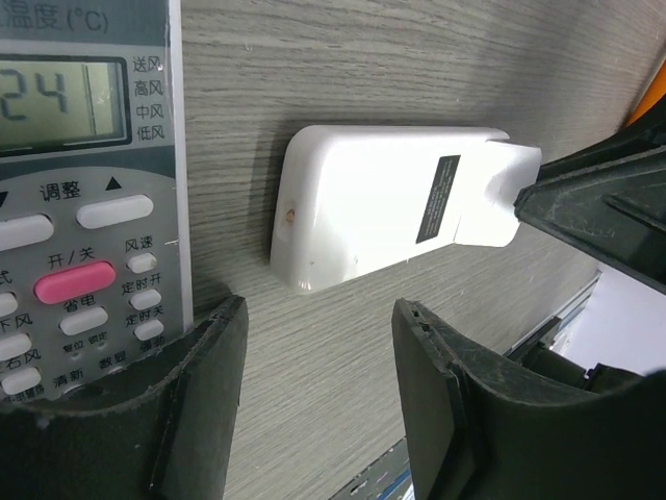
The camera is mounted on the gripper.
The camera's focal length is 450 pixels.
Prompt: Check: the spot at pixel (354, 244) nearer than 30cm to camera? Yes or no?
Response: Yes

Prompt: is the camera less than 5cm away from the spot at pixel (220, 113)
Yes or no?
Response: No

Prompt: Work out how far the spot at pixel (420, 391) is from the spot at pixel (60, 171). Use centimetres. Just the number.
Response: 8.7

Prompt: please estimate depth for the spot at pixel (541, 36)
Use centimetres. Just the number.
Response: 22.9

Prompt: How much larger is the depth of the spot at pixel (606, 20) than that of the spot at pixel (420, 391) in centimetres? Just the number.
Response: 17.9

